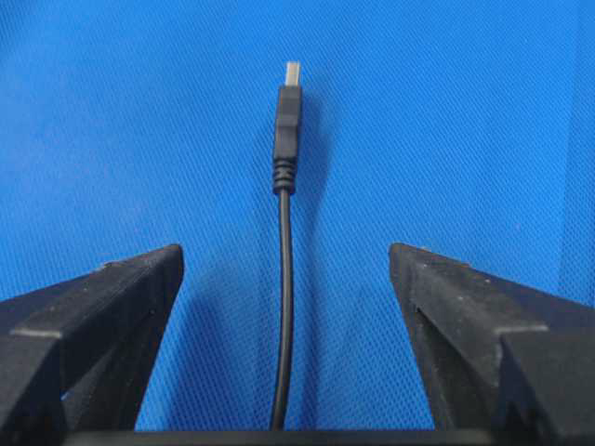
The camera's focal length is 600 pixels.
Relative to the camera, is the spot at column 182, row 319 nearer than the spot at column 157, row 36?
yes

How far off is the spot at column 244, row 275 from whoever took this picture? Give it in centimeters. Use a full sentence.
The estimated depth of the spot at column 244, row 275 from the camera is 16.4 cm.

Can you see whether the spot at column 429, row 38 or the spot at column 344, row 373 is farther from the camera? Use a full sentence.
Between the spot at column 344, row 373 and the spot at column 429, row 38, the one that lies farther from the camera is the spot at column 429, row 38.

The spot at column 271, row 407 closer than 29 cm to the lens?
yes

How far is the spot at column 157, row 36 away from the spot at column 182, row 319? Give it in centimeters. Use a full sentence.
A straight line from the spot at column 157, row 36 to the spot at column 182, row 319 would be 9.9 cm long.

